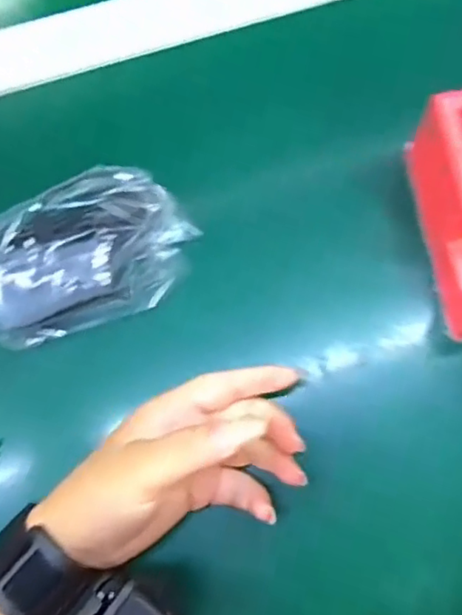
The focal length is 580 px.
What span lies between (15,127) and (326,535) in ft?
1.134

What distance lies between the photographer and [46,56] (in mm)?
406

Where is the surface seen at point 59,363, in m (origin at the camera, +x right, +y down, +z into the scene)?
(-0.137, 0.043, 0.496)

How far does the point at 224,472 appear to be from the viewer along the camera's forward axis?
33.2 centimetres

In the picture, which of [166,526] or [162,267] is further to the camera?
[162,267]

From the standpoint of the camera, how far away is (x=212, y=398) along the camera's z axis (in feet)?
1.015

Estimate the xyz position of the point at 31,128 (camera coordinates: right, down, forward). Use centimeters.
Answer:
(-14.2, -13.0, 42.4)

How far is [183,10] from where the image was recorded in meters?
0.399

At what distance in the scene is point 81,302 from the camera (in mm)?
346

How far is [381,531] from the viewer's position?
36.2 cm

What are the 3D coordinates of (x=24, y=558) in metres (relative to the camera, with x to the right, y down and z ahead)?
(-0.092, 0.112, 0.286)

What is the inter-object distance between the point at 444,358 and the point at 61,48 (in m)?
0.334

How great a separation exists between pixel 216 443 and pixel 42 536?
9.4 cm

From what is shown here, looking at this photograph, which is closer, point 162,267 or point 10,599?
point 10,599

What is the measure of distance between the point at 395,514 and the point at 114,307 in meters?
0.212

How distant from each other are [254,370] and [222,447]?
0.192 ft

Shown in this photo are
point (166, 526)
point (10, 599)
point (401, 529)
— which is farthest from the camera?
point (401, 529)

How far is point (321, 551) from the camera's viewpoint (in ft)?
1.197

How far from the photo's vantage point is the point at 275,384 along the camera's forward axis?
319mm

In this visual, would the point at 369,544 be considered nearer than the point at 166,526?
No

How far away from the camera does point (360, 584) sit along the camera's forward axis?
14.05 inches

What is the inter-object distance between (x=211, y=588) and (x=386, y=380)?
0.160 m

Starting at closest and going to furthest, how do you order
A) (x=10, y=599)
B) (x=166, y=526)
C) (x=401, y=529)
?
(x=10, y=599)
(x=166, y=526)
(x=401, y=529)
